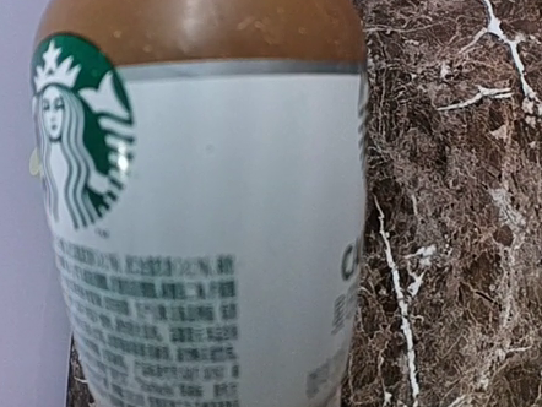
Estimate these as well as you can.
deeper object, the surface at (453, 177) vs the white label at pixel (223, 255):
surface at (453, 177)
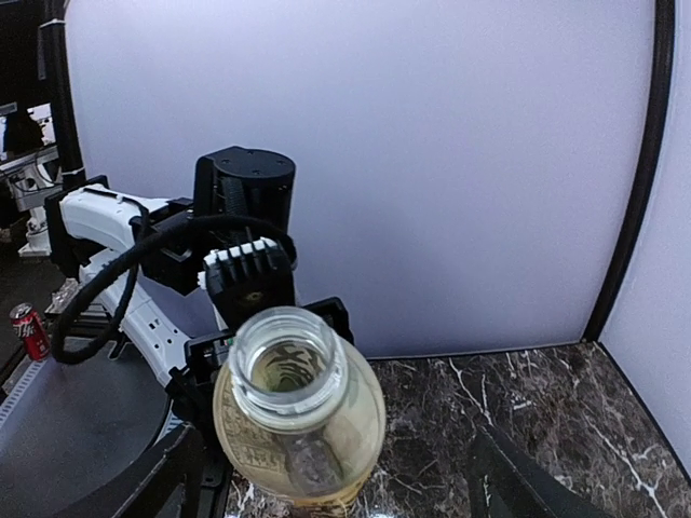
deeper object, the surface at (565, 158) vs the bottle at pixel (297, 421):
surface at (565, 158)
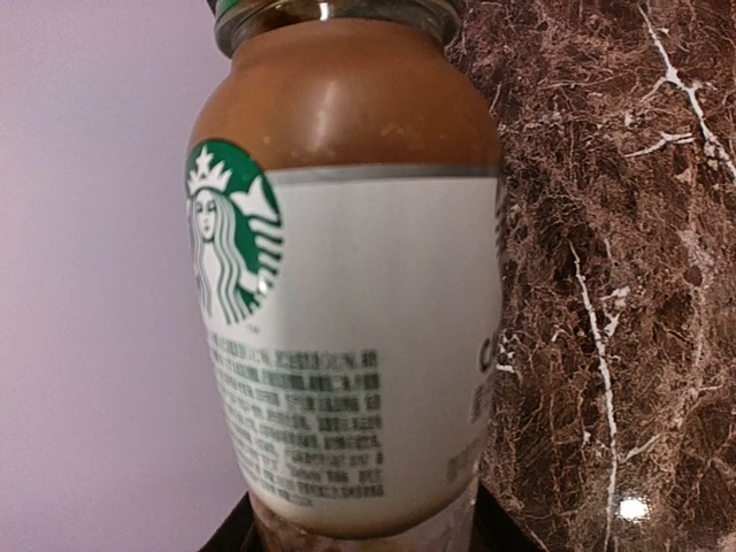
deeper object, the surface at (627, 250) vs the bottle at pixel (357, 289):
surface at (627, 250)
